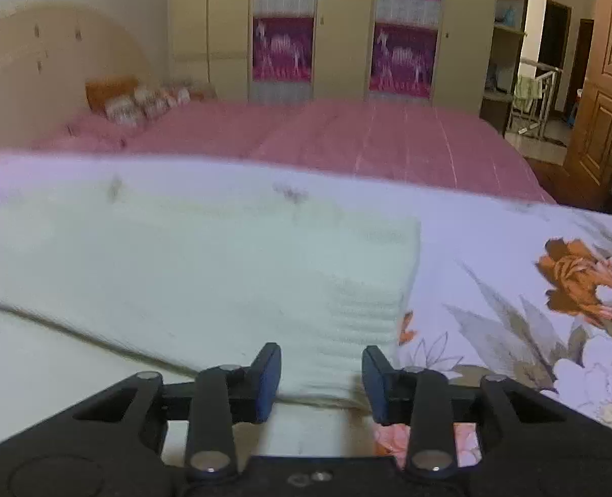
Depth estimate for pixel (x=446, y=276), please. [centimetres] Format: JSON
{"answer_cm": 24.3}
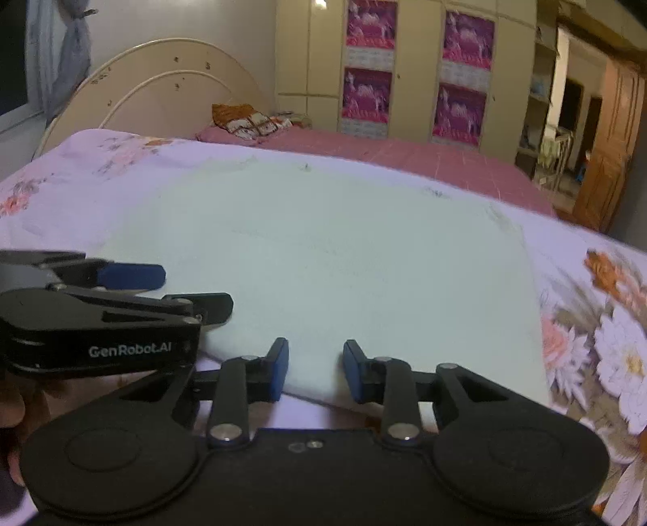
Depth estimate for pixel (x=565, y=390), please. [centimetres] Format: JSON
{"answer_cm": 14.2}
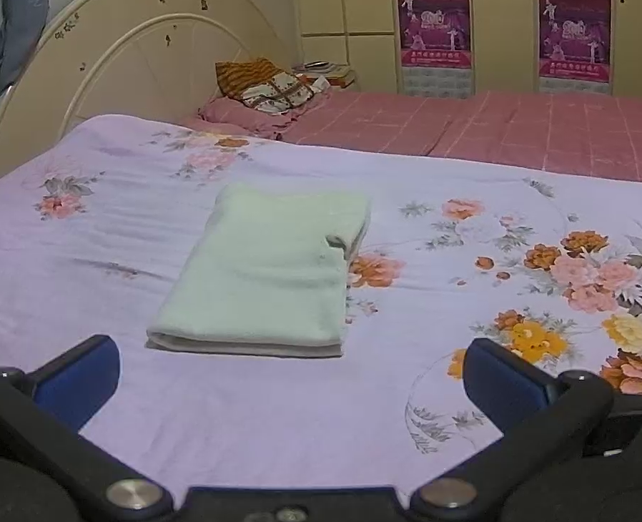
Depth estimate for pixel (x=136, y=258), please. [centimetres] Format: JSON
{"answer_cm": 64.0}
